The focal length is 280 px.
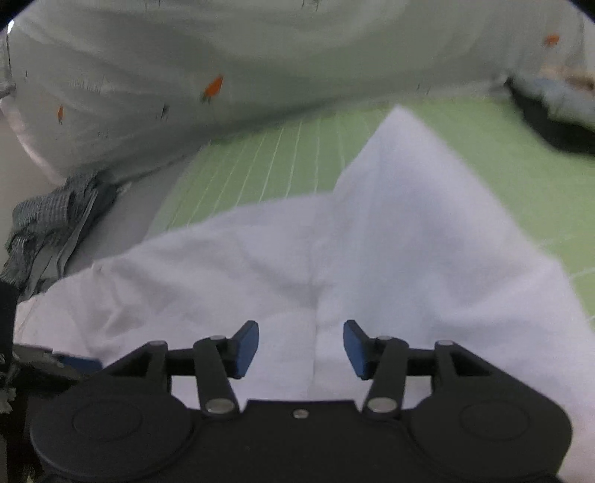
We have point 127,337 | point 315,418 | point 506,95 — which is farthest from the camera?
point 506,95

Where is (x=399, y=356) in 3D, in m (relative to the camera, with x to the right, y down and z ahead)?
(0.030, 0.031, 0.080)

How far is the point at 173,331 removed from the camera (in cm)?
19.8

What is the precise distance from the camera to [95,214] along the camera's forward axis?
1.718 ft

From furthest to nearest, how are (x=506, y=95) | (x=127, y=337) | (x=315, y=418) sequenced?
1. (x=506, y=95)
2. (x=127, y=337)
3. (x=315, y=418)

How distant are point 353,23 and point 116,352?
22.96 inches

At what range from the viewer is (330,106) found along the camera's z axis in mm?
494

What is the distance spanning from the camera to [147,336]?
201mm

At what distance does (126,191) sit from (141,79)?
0.884ft

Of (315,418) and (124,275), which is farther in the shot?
(124,275)

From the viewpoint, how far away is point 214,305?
204 mm

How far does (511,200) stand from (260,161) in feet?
1.184

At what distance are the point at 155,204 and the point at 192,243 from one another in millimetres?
264

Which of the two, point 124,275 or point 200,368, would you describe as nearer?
point 200,368

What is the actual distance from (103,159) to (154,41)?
35.5 cm

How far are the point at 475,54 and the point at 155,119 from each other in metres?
0.694

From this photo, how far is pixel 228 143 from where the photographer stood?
527mm

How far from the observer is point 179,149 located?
56.5cm

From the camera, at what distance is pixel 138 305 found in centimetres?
21.9

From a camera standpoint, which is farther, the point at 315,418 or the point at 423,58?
the point at 423,58

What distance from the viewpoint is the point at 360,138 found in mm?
390

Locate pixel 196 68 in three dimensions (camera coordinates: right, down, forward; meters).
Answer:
(-0.209, -0.366, 0.417)

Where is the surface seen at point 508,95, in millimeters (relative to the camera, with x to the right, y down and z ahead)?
(436, -345, 393)
